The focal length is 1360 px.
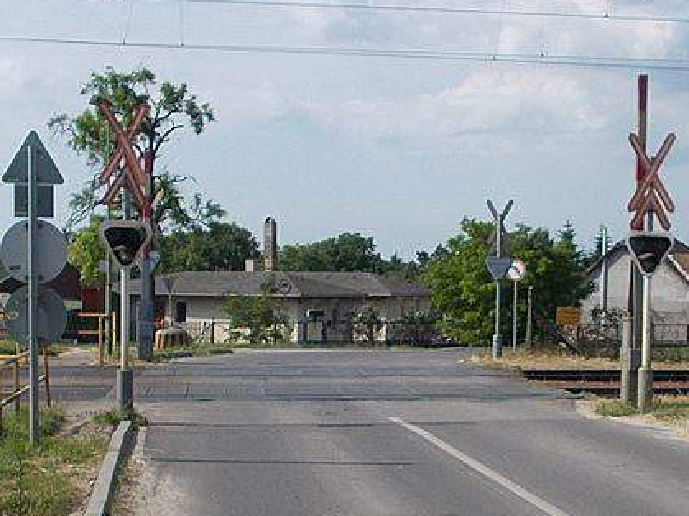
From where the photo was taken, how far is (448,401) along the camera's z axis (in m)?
25.5

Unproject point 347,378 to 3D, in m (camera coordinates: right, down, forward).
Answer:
(0.09, 2.98, 33.35)

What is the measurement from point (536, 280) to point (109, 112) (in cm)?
3113

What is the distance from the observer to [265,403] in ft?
82.6

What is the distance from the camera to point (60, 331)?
51.5 ft

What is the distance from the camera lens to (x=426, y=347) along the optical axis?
70110 mm

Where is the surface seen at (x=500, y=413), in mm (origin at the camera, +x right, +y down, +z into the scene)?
(2652, 2637, 22788)

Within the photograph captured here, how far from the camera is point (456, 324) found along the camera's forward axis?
56069 millimetres

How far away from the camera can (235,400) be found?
25.9 meters

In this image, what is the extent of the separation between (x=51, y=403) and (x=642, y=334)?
33.0 ft

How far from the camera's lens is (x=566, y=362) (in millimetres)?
38056

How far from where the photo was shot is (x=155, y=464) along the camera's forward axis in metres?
15.8

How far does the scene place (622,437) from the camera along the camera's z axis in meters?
18.4

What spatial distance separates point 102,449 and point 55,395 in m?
11.5

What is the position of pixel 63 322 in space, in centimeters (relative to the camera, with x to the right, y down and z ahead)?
(-326, 77, 1611)

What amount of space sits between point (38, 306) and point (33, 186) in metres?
1.37

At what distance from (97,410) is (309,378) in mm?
10197

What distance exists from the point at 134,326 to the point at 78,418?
32.2m
